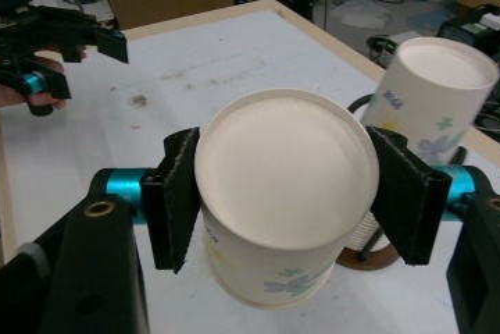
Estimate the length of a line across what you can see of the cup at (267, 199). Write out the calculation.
Real size ≈ 5.1 cm
Edges: (204, 208), (377, 184)
Size in the image = √((377 - 204)² + (208 - 184)²) = 175 px
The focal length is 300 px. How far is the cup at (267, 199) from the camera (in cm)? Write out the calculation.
Distance from the camera = focal length · real size / size in the image = 300 · 5.1 / 175 = 8.7 cm
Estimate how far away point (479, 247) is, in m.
0.063
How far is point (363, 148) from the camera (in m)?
0.095
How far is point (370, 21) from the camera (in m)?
2.173
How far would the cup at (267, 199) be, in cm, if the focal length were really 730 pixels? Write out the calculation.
Distance from the camera = focal length · real size / size in the image = 730 · 5.1 / 175 = 21.3 cm
